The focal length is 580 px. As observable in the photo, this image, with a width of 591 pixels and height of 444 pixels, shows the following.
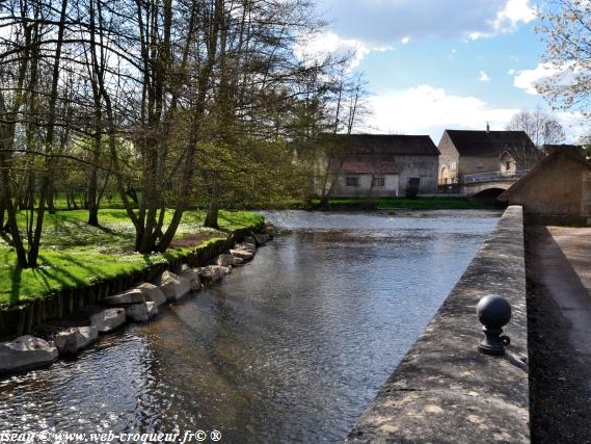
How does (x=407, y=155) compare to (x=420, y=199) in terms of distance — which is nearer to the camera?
(x=420, y=199)

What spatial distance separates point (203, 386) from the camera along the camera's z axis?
7830 mm

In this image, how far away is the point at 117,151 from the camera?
13.2 metres

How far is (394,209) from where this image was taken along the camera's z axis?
2075 inches

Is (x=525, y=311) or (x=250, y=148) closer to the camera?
(x=525, y=311)

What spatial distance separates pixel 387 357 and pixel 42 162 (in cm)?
760

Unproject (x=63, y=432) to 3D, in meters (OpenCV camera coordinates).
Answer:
(-2.62, 2.37, 6.50)

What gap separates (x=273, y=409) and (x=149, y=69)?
497cm

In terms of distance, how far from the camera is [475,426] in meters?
3.35

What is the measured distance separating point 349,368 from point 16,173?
345 inches

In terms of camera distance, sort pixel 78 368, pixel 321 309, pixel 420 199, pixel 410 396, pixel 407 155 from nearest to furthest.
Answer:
pixel 410 396
pixel 78 368
pixel 321 309
pixel 420 199
pixel 407 155

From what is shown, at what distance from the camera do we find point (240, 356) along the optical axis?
9207 millimetres

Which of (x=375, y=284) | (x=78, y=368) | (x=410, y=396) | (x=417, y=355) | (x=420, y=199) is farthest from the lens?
(x=420, y=199)

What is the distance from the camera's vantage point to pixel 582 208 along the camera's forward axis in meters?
20.7

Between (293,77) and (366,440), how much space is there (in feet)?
53.2

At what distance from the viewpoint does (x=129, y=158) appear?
1363 cm

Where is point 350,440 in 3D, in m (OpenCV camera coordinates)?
(0.31, 1.24, 3.28)

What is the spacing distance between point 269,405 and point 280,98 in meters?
10.6

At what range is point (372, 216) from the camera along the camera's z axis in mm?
44309

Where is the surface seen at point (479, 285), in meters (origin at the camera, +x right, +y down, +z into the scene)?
(2.42, 0.83, 7.57)

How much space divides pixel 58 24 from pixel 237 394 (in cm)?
504

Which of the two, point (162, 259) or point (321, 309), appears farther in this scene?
point (162, 259)

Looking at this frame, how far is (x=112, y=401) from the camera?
732cm
